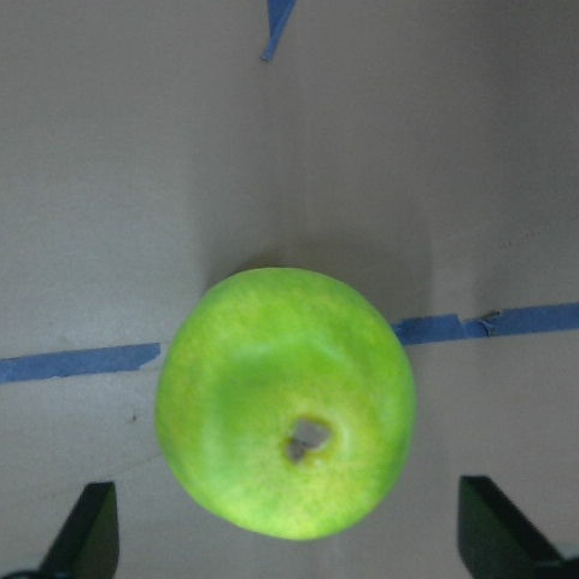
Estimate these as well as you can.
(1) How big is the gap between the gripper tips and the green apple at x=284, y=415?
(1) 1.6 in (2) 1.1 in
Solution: 2
